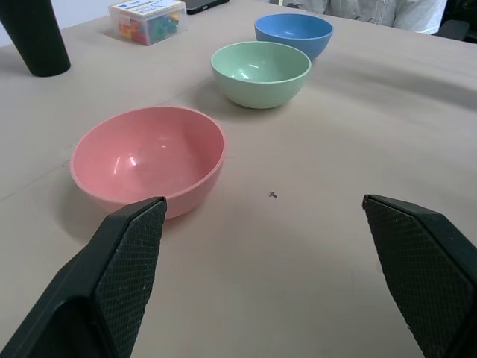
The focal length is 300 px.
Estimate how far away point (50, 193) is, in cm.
29.8
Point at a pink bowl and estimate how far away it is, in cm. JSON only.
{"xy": [149, 159], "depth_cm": 32.3}
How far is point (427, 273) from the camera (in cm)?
6.9
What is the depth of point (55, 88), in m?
0.46
